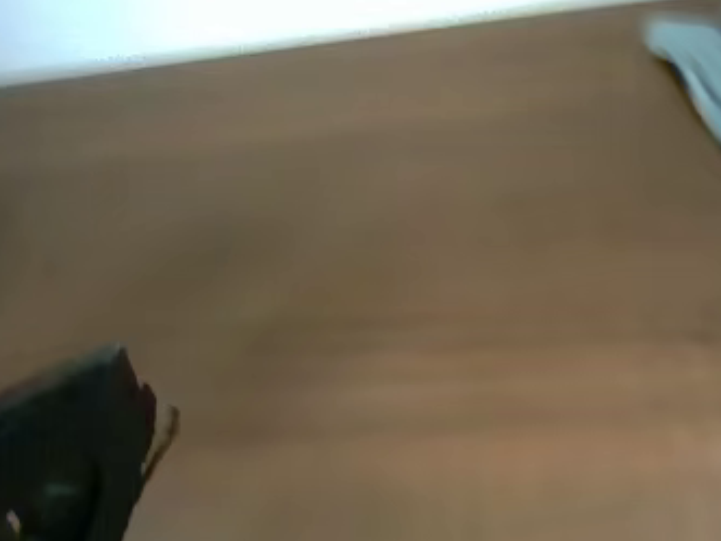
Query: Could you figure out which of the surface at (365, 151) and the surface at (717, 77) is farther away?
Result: The surface at (365, 151).
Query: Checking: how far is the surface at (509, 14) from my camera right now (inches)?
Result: 30.2 inches.
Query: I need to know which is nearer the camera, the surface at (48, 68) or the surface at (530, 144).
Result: The surface at (530, 144).
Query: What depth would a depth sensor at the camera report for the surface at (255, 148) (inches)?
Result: 31.4 inches.
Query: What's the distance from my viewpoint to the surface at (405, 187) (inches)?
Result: 27.4 inches.
